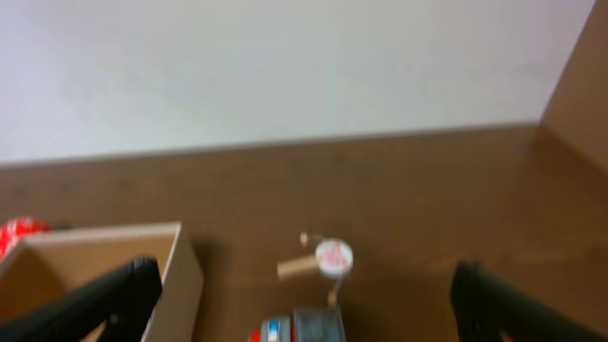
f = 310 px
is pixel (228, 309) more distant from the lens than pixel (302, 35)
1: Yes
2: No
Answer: 2: No
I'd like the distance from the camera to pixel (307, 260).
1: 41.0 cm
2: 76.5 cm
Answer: 1: 41.0 cm
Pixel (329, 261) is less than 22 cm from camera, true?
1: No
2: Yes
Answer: 1: No
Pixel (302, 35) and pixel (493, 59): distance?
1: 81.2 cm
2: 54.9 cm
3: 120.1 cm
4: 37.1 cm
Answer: 4: 37.1 cm
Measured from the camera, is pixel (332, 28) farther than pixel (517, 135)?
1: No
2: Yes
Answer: 1: No
